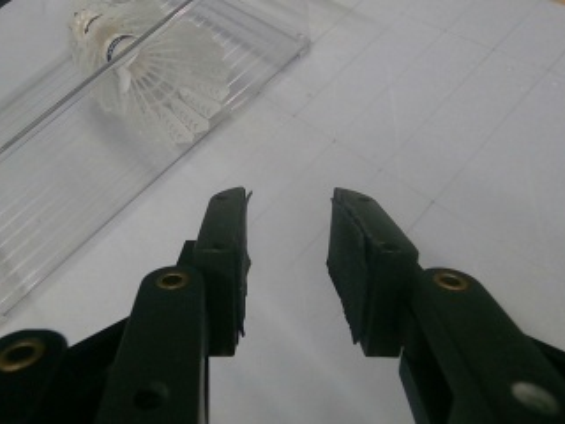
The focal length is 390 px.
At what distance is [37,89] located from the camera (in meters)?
0.270

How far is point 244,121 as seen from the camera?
22.8 centimetres

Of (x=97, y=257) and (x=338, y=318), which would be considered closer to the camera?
(x=338, y=318)

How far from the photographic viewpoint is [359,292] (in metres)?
0.084

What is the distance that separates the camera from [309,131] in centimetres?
21.8

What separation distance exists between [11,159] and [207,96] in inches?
5.41

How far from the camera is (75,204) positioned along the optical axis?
218 millimetres

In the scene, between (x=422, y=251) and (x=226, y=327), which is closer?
(x=226, y=327)

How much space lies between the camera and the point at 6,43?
11.95 inches

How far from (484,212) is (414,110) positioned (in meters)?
0.068

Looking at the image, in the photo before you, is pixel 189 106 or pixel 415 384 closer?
pixel 415 384

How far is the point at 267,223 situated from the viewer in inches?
7.71

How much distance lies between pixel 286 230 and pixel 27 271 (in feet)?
0.474

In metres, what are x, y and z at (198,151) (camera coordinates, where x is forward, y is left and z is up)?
(0.223, 0.050, 0.036)

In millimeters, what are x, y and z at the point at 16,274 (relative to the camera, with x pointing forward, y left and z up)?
(202, 146, -35)

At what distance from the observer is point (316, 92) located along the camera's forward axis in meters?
0.230

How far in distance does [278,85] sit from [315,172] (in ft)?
0.224
